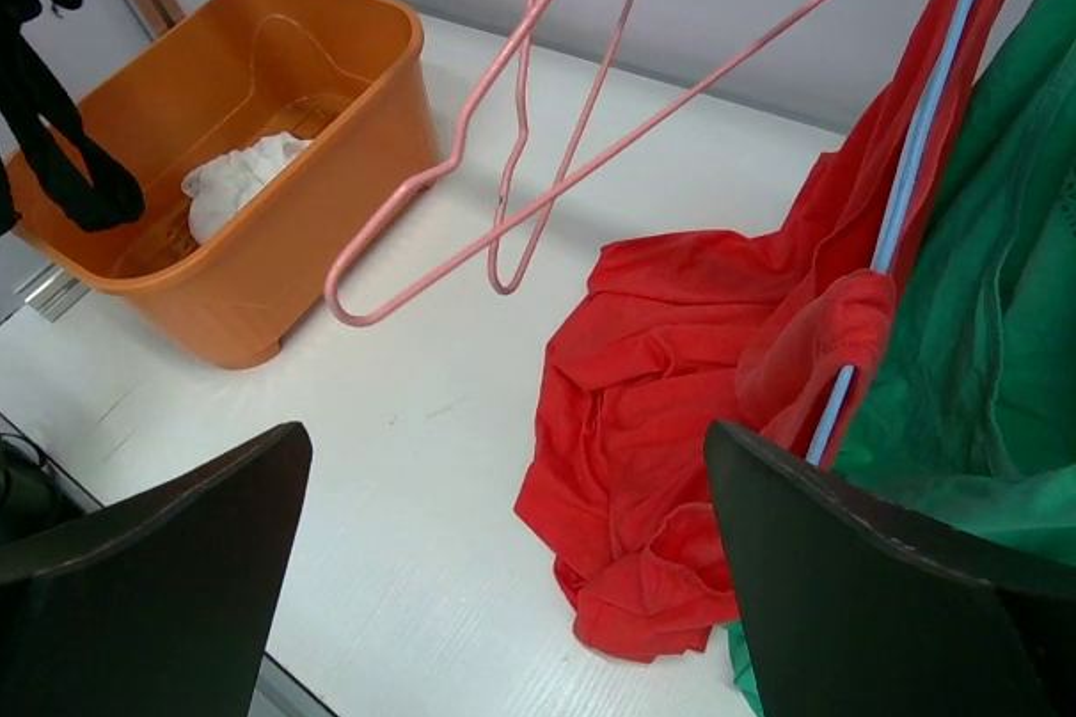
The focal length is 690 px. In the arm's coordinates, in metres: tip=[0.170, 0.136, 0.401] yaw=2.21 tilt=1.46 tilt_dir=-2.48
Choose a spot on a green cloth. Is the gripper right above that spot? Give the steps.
Green cloth: pixel (963, 426)
Going straight down, the gripper lands at: (592, 693)
Error right in the picture ≈ 0.216 m
Error up in the picture ≈ 0.108 m
Picture right, in the arm's axes = (cos(yaw), sin(yaw)) = (cos(2.21), sin(2.21)) = (-0.597, 0.803)
Picture up, in the arm's axes = (-sin(yaw), cos(yaw)) = (-0.803, -0.597)
Move = error right × picture right + error up × picture up = 0.216 × (-0.597, 0.803) + 0.108 × (-0.803, -0.597) = (-0.216, 0.109) m
New position = tip + move = (0.170, 0.136) + (-0.216, 0.109) = (-0.046, 0.245) m
Length of the move = √((-0.216)² + 0.109²) = 0.242 m
Lined up (within 0.02 m)? 0.242 ≥ 0.02, so no
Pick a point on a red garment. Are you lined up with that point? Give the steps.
Red garment: pixel (698, 329)
Going straight down, the gripper lands at: (592, 693)
Error right in the picture ≈ 0.101 m
Error up in the picture ≈ 0.251 m
Picture right, in the arm's axes = (cos(yaw), sin(yaw)) = (cos(2.21), sin(2.21)) = (-0.597, 0.803)
Picture up, in the arm's axes = (-sin(yaw), cos(yaw)) = (-0.803, -0.597)
Move = error right × picture right + error up × picture up = 0.101 × (-0.597, 0.803) + 0.251 × (-0.803, -0.597) = (-0.262, -0.069) m
New position = tip + move = (0.170, 0.136) + (-0.262, -0.069) = (-0.092, 0.067) m
Length of the move = √((-0.262)² + (-0.069)²) = 0.271 m
Lined up (within 0.02 m)? 0.271 ≥ 0.02, so no
